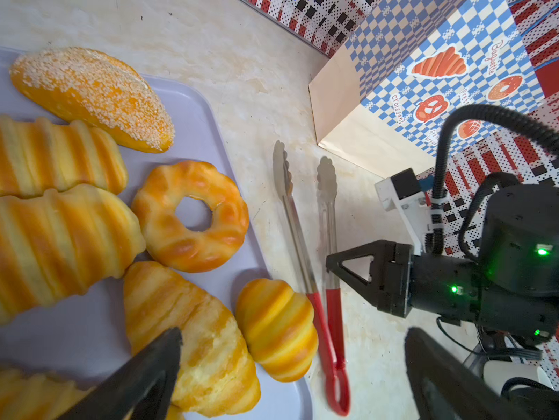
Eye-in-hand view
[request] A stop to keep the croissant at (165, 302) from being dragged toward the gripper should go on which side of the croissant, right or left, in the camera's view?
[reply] right
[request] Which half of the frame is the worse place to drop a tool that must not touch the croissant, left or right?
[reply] left
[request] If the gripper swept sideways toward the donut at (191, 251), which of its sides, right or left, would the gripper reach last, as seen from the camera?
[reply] left
